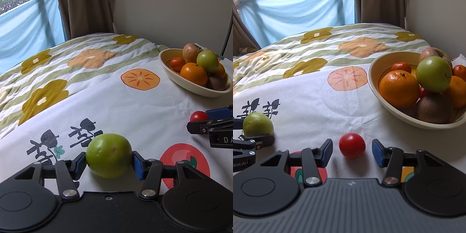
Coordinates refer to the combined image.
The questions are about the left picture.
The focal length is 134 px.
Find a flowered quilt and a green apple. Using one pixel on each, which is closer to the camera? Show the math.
Flowered quilt: at (40, 71), depth ≈ 70.7 cm
Green apple: at (109, 155), depth ≈ 11.9 cm
Compare the depths: 11.9 < 70.7
Closer to the camera: green apple
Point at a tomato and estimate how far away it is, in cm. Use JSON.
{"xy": [199, 116], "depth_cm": 16.9}
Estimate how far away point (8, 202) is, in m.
0.043
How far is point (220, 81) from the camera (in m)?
0.196
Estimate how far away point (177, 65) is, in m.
0.255
